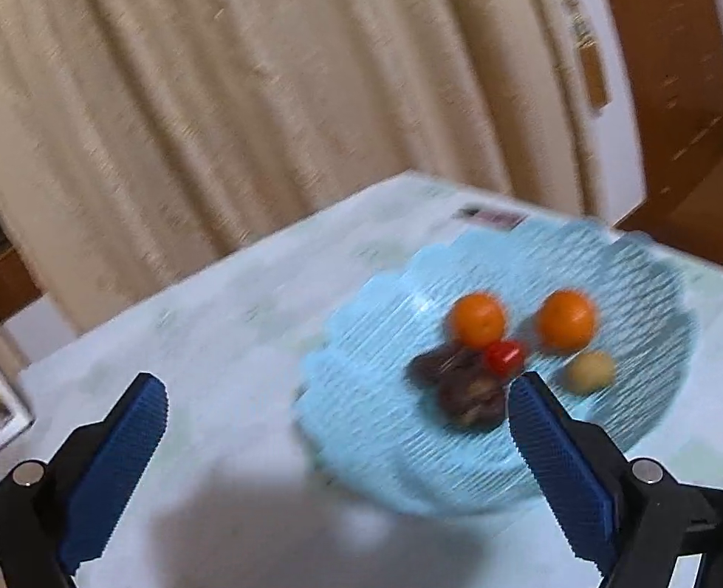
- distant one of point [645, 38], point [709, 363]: Point [645, 38].
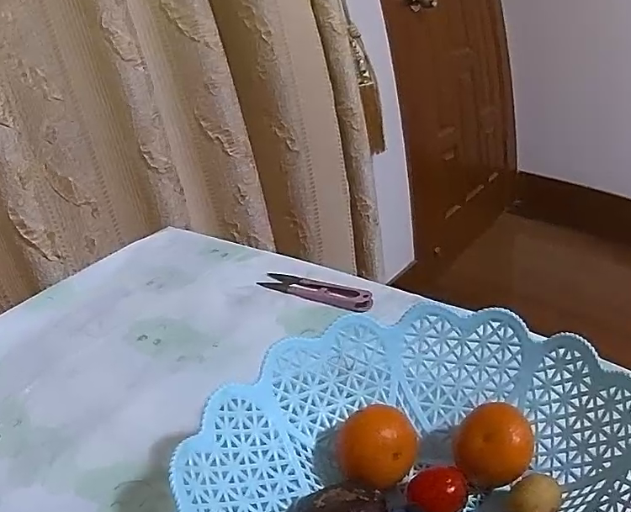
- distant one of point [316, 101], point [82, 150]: Point [316, 101].
